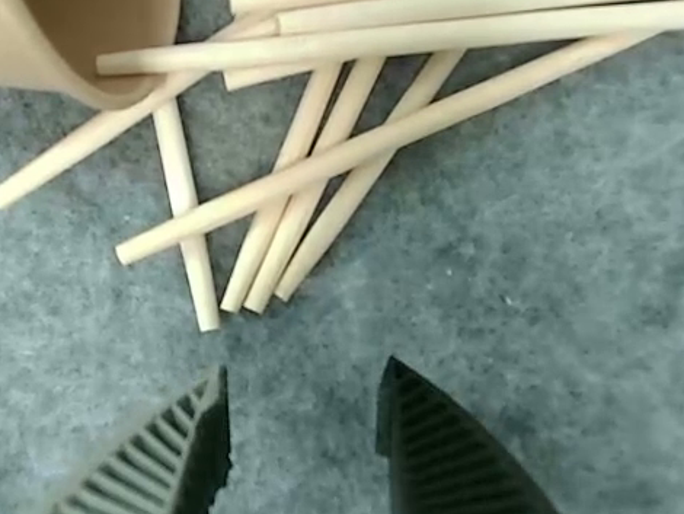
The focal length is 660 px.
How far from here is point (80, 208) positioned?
12.0 centimetres

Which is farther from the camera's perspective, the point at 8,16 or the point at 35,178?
the point at 35,178

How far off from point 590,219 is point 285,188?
2.14 inches

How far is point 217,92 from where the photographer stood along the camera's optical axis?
0.12 m

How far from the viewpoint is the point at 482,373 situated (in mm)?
123

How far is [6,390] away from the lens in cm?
12.1

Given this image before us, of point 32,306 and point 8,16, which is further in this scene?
point 32,306

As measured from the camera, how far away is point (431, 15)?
0.362 ft

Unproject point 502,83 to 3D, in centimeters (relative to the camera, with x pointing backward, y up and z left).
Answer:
(-11.6, 2.9, -2.7)

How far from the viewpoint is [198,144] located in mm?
122

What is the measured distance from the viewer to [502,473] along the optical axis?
8.6cm

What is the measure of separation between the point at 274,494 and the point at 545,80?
88 millimetres

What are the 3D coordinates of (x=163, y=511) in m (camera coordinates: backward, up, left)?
(-0.079, -0.031, 0.022)

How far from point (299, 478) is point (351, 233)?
0.153ft

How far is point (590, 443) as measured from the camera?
0.406 feet

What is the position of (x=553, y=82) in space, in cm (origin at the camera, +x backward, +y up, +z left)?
(-12.1, 3.1, -3.7)

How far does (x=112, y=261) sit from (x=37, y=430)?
1.39 inches

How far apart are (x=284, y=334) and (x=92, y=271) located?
38 millimetres

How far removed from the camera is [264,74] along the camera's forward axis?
0.379ft

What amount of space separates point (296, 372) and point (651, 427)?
0.07 metres
